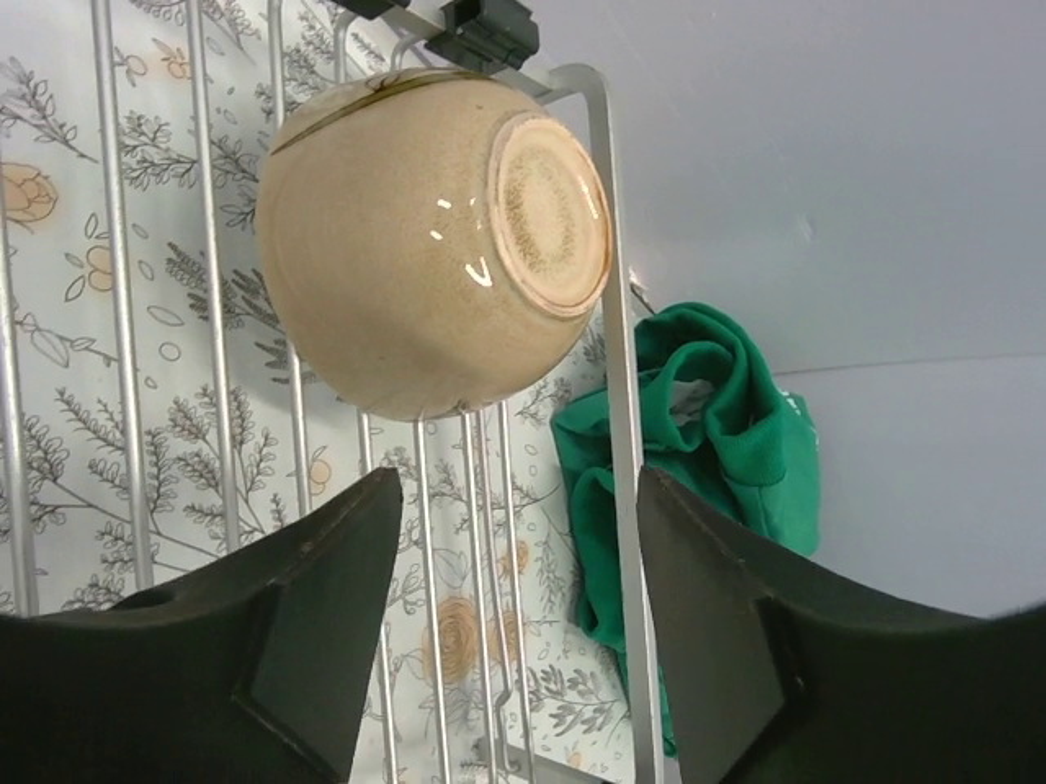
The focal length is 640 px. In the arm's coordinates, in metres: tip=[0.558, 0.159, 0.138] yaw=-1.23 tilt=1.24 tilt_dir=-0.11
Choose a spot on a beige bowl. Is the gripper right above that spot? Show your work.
Beige bowl: at (433, 221)
Where the gripper would land: (253, 484)
Error right in the picture ≈ -0.013 m, after correcting for the viewing angle (in raw pixels, the point is right of the landing spot)
Error up in the picture ≈ 0.063 m
Picture right, in the arm's axes = (cos(yaw), sin(yaw)) = (cos(-1.23), sin(-1.23)) = (0.334, -0.942)
Picture up, in the arm's axes = (-sin(yaw), cos(yaw)) = (0.942, 0.334)
Move = error right * picture right + error up * picture up = -0.013 * (0.334, -0.942) + 0.063 * (0.942, 0.334) = (0.055, 0.033) m
Target = tip + move = (0.558, 0.159) + (0.055, 0.033) = (0.613, 0.192) m
Length of the move = sqrt(0.055^2 + 0.033^2) = 0.064 m
Lined up (within 0.02 m)? 0.064 >= 0.02, so no
